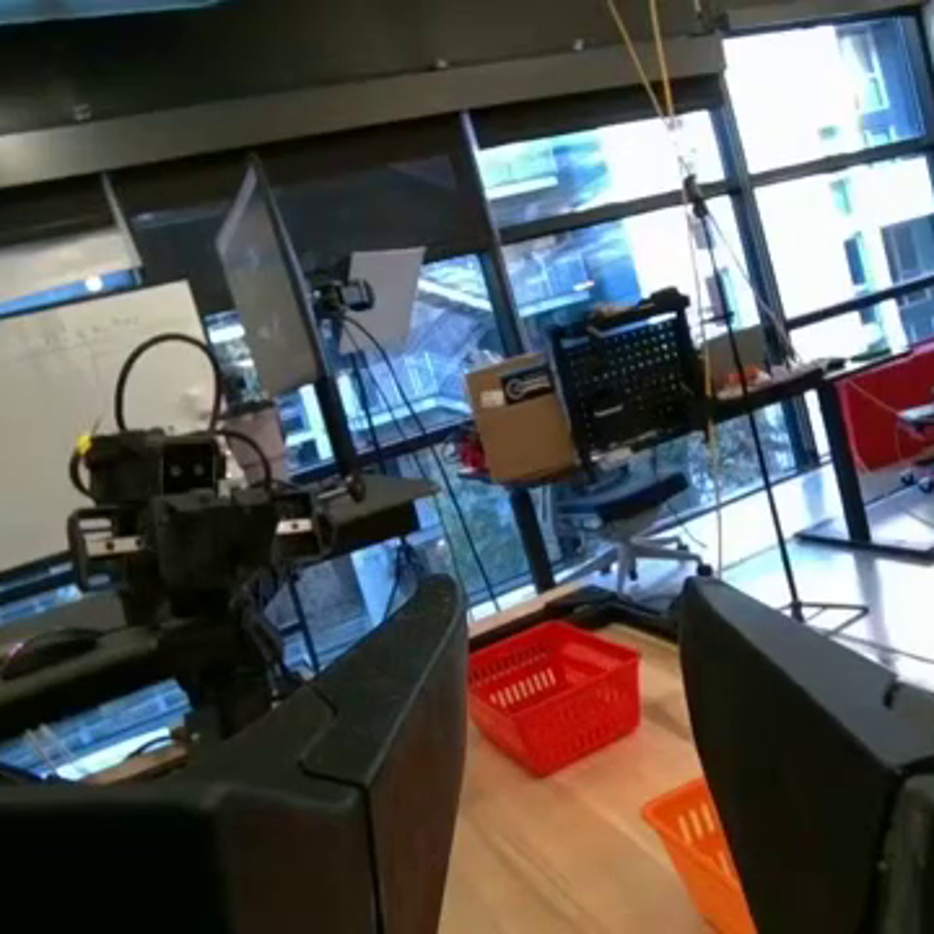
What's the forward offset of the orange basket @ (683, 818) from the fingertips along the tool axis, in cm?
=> The axial distance from the jaws to the orange basket @ (683, 818) is 23.8 centimetres.
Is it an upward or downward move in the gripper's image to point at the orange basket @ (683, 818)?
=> Pointing the TCP at the orange basket @ (683, 818) means moving it in the image down.
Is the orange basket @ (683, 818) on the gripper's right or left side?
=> Horizontally, the orange basket @ (683, 818) is offset from the gripper to the right.
